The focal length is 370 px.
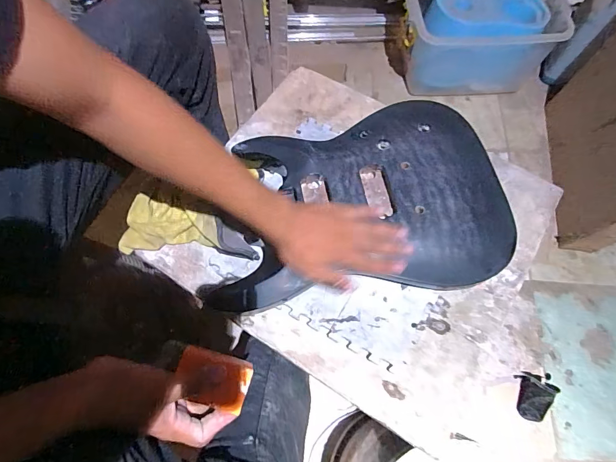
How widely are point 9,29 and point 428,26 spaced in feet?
3.504

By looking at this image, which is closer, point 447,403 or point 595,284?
point 447,403

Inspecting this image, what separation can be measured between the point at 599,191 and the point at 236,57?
103.3cm

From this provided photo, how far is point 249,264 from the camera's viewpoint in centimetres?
53.4

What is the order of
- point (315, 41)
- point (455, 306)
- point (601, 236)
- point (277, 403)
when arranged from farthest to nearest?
point (315, 41) > point (601, 236) > point (455, 306) > point (277, 403)

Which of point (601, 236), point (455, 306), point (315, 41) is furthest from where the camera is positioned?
point (315, 41)

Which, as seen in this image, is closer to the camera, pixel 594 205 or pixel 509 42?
pixel 594 205

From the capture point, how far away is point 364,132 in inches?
22.18

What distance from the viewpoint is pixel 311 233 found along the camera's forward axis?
0.461 meters

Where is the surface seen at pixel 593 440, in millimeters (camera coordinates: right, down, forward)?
(641, 471, 828)

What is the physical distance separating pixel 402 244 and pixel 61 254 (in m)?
0.401

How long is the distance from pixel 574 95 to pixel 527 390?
0.800m

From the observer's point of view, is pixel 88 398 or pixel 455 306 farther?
pixel 455 306

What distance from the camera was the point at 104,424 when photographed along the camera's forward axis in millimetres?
321

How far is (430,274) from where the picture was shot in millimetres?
486

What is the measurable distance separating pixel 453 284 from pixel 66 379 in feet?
1.446

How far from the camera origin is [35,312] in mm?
379

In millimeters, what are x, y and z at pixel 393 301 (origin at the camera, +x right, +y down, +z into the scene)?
(120, 99, 514)

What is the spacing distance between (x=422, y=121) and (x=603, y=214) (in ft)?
1.965

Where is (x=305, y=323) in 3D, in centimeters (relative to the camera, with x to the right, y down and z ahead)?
(-0.3, 12.9, 51.0)

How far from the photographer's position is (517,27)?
3.243 ft

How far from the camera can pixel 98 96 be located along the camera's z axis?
0.300 meters

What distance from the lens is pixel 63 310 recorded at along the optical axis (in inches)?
15.43
